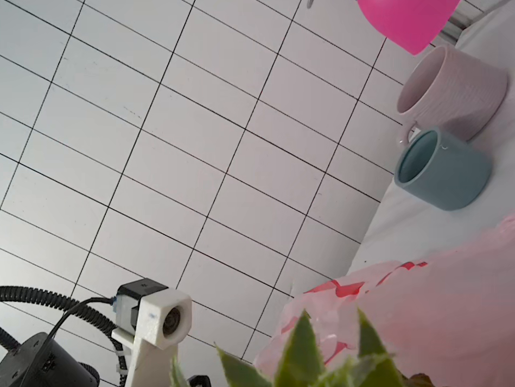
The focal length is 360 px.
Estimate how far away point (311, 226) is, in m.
0.677
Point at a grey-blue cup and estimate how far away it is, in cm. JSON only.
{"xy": [442, 170], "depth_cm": 40.8}
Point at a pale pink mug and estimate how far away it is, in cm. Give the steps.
Position in the image: (452, 93)
Opposite edges: (404, 85), (485, 123)
Span in the image = √((485 - 404)² + (123 - 85)²) = 89 px
Real span ≈ 11.5 cm
Distance from the camera = focal length · real span / span in the image = 360 · 11.5 / 89 = 46.5 cm
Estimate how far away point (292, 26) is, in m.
0.648
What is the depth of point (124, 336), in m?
0.258
